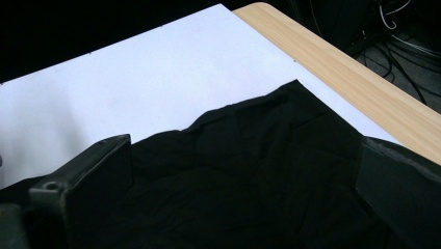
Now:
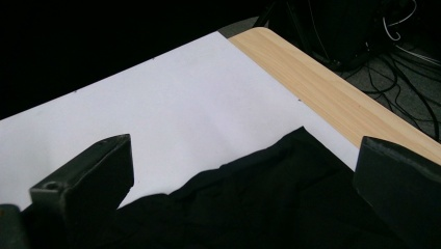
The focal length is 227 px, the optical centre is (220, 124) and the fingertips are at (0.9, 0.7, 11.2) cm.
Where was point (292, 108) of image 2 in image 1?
[288, 67]
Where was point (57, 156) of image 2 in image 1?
[77, 105]
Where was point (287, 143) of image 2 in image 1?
[283, 91]
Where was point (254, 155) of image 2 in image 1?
[254, 99]
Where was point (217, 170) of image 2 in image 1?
[222, 109]
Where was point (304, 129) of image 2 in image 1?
[298, 81]
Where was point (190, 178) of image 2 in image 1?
[199, 117]
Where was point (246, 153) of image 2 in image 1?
[247, 98]
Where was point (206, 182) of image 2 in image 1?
[212, 118]
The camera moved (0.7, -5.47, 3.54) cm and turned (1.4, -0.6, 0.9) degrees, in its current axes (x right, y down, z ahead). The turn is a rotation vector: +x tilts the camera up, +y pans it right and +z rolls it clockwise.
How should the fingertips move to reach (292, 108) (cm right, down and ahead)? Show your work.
Match in image 1: (288, 67)
Lens distortion: small
Without the rotation = (288, 67) rotated by (-1.4, 0.6, -0.9) degrees = (289, 72)
Disparity in y = 72 - 108 = -36 px
Pixels from centre = 72 - 124 = -52 px
Depth = (focal length * move down - pixels from centre * move ahead) / disparity = (227 * (-5.47) - (-52) * 3.54) / (-36) = (-1241.69 - (-184.08)) / (-36) = -1057.61 / (-36) = 29.4 cm
Right of the camera = (x - centre x) * depth / focal length = (292 - 220) * 29.4 / 227 = 9.3 cm
Down from the camera = (y - centre y) * depth / focal length = (108 - 124) * 29.4 / 227 = -2.1 cm
Offset = (right, down, depth) - fingertips = (9.3, -2.1, 29.4) - (0.9, 0.7, 11.2) = (8.4, -2.8, 18.2) cm
Between the fingers? no
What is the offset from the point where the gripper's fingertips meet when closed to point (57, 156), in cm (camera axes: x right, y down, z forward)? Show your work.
Match in image 1: (77, 105)
Lens distortion: small
Without the rotation = (77, 105) rotated by (-1.4, 0.6, -0.9) degrees = (80, 113)
Disparity in y = 113 - 156 = -43 px
Pixels from centre = 113 - 124 = -11 px
Depth = (focal length * move down - pixels from centre * move ahead) / disparity = (227 * (-5.47) - (-11) * 3.54) / (-43) = (-1241.69 - (-38.94)) / (-43) = -1202.75 / (-43) = 28.0 cm
Right of the camera ~ -20.3 cm
Down from the camera ~ 4.0 cm
Offset = (right, down, depth) - fingertips = (-20.3, 4.0, 28.0) - (0.9, 0.7, 11.2) = (-21.2, 3.3, 16.8) cm
Between the fingers? no
